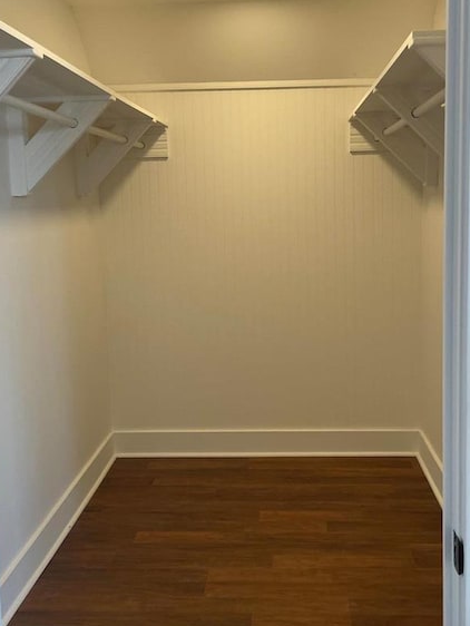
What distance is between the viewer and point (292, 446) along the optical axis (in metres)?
3.54

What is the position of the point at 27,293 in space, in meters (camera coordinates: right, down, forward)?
(-0.77, -0.07, 2.45)

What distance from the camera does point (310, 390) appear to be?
3.50m

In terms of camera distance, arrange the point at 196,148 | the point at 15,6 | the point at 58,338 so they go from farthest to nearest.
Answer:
the point at 196,148 → the point at 58,338 → the point at 15,6

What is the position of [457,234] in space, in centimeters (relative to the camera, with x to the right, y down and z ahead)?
(30, -10, 86)

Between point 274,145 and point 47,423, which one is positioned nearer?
point 47,423

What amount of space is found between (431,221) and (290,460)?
144 cm

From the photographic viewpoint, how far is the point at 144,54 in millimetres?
3171

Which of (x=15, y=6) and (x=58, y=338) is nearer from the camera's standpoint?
(x=15, y=6)

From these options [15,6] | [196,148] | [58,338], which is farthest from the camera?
[196,148]

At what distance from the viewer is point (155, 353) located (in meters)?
3.54

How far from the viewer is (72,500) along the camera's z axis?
116 inches

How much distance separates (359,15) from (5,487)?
247 centimetres

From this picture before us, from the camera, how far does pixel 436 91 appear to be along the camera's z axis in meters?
2.59

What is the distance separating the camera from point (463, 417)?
0.87 metres

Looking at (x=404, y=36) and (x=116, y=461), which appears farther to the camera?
(x=116, y=461)

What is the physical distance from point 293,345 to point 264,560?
121cm

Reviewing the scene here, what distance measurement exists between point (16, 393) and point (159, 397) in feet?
4.20

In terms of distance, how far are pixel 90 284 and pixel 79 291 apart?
0.18 meters

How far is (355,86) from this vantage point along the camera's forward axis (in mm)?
3161

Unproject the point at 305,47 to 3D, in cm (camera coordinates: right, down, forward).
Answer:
(34, -129, 310)

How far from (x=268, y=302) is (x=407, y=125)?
119 cm

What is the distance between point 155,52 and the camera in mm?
3166
